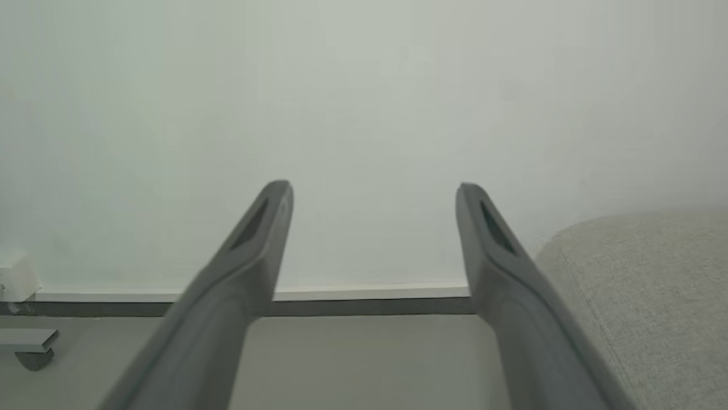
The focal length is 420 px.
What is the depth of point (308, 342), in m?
0.782
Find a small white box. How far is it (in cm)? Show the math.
Location: (10, 278)
Edges: (1, 255), (17, 301)
Size in the image = sqrt((17 - 1)^2 + (301 - 255)^2) = 49 px
True size ≈ 10.3 cm
Distance = focal length * true size / size in the image = 420 * 10.3 / 49 = 88.3 cm
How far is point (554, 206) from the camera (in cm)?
70.1
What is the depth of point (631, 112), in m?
0.626
